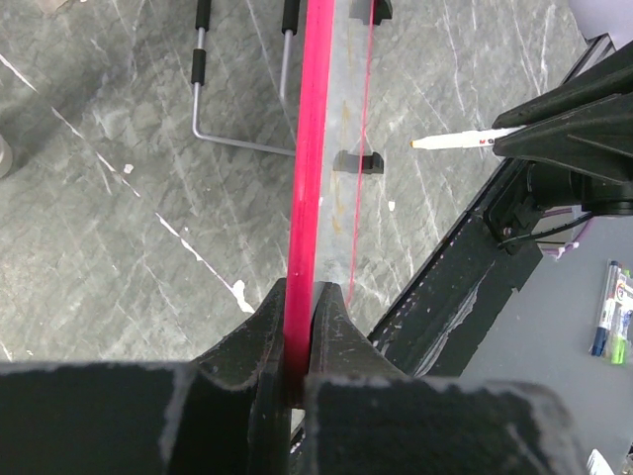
the surface at [165, 315] depth from viewpoint - 32.9 cm
deeper object, the surface at [235, 233] vs the surface at [468, 357] - The surface at [468, 357]
front-most of the surface at [585, 228], the surface at [31, 318] - The surface at [31, 318]
